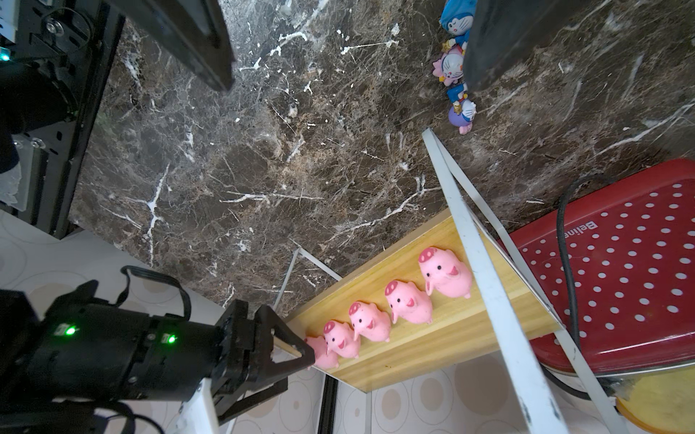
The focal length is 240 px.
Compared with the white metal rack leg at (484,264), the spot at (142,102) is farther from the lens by eighteen centimetres.
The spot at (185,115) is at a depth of thirty-three centimetres.
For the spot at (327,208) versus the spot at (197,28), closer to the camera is the spot at (197,28).
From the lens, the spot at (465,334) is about twenty-eight centimetres away.
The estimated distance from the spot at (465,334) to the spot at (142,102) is forty-nine centimetres.
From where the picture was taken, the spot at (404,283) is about twenty-three centimetres away.
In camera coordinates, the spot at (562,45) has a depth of twenty-five centimetres.
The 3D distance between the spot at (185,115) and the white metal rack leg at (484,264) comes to thirty-nine centimetres.
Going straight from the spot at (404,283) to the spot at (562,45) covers twenty-nine centimetres.
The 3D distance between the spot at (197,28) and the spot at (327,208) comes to thirty-two centimetres.
